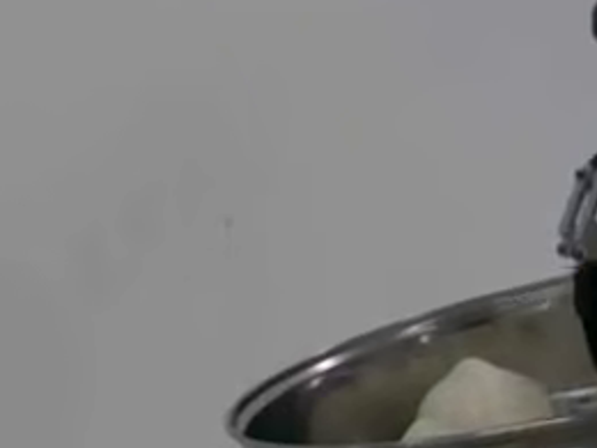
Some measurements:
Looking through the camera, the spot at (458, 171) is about 28.1in away.
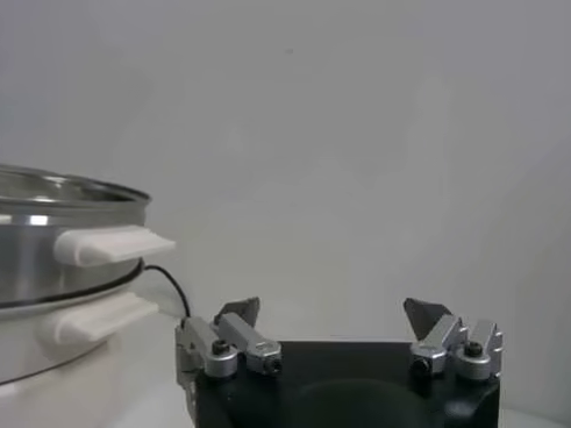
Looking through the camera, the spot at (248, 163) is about 24.6in away.
